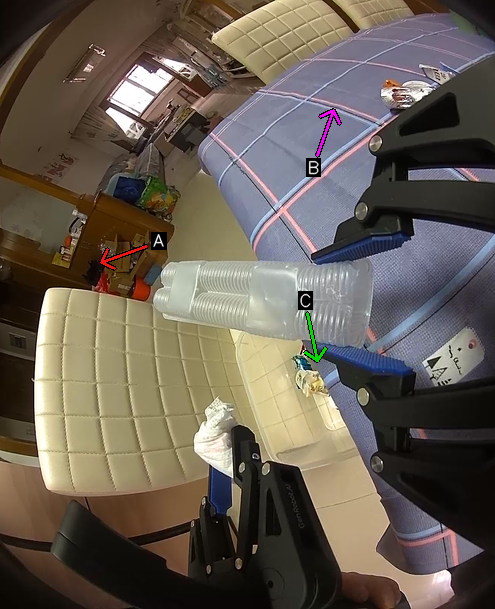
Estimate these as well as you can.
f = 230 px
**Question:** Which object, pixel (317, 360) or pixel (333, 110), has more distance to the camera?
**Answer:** Between pixel (317, 360) and pixel (333, 110), the one lying at greater depth is pixel (333, 110).

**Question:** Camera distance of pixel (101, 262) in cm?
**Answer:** Pixel (101, 262) has a depth from the camera of 192.2 cm.

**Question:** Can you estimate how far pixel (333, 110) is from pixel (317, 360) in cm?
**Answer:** As the crow flies, pixel (317, 360) to pixel (333, 110) is 30.8 cm.

